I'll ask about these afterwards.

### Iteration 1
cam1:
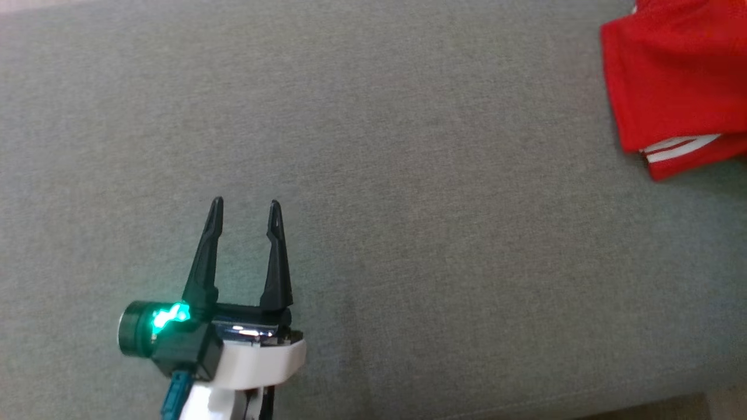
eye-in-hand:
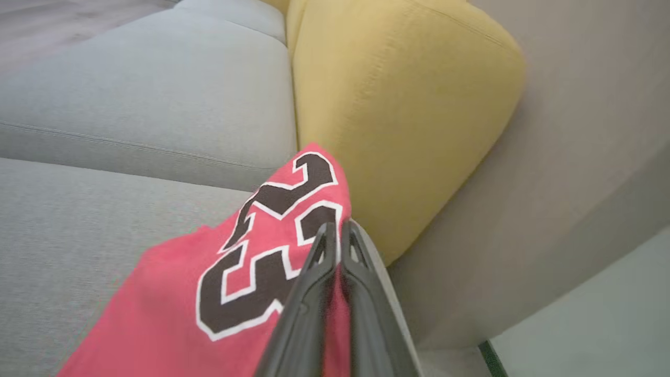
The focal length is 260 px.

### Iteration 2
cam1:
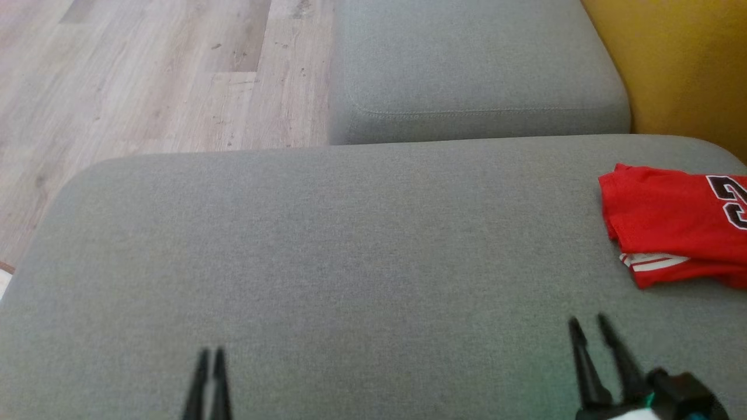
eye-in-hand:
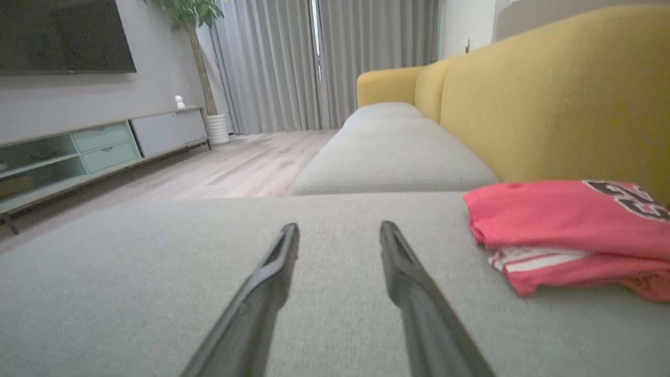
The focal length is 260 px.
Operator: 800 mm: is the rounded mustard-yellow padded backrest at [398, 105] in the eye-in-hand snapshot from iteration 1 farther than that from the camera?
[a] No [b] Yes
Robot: a
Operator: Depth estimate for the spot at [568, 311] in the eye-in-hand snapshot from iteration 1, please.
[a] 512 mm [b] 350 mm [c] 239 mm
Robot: a
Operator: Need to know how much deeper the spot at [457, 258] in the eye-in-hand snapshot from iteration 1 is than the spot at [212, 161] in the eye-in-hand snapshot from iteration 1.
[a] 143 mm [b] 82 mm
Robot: b
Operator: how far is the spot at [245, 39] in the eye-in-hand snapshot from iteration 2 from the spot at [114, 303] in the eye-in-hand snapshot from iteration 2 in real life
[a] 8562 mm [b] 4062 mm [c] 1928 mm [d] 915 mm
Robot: b
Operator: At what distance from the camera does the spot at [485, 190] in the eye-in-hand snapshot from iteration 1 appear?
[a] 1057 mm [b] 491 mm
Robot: b
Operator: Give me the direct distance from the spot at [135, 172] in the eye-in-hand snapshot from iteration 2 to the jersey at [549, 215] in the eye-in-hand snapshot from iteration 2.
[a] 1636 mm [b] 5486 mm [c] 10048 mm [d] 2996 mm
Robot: d
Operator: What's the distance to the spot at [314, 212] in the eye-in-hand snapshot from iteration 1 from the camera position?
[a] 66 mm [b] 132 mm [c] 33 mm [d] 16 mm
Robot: b
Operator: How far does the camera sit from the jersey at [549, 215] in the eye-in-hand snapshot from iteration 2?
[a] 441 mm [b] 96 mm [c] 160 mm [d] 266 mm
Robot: d
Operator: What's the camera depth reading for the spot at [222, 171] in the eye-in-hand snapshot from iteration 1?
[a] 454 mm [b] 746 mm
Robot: a
